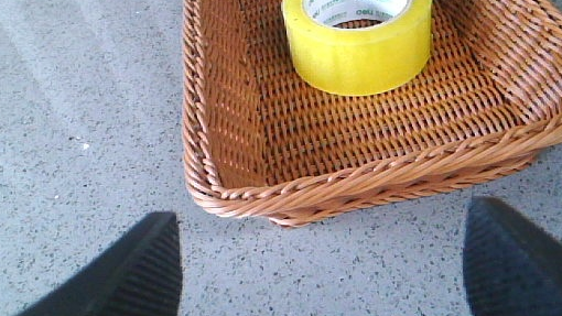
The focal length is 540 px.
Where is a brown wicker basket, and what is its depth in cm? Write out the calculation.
Position in the image: (512, 84)
Opposite edges: (185, 88), (549, 3)
Apparent span = √((549 - 185)² + (88 - 3)²) = 374 px
True span ≈ 23.9 cm
Depth = focal length × true span / apparent span = 540 × 23.9 / 374 = 34.5 cm
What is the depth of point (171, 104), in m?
0.43
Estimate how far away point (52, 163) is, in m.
0.40
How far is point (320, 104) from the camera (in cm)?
39.1
